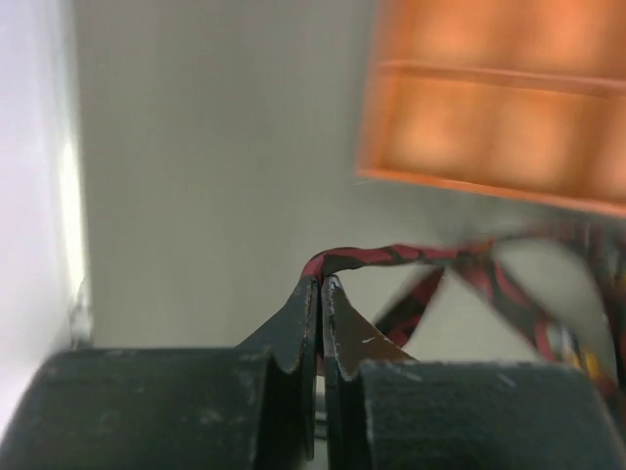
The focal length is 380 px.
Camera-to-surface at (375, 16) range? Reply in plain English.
From where the picture was taken, the surface at (375, 16) is about 32.4 centimetres away.
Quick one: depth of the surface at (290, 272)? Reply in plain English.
Relative to the camera, the surface at (290, 272) sits at a depth of 39.0 centimetres.
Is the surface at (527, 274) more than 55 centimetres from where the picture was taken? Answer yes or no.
no
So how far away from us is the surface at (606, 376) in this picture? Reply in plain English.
From the viewpoint of this photo, the surface at (606, 376) is 33.2 centimetres away.
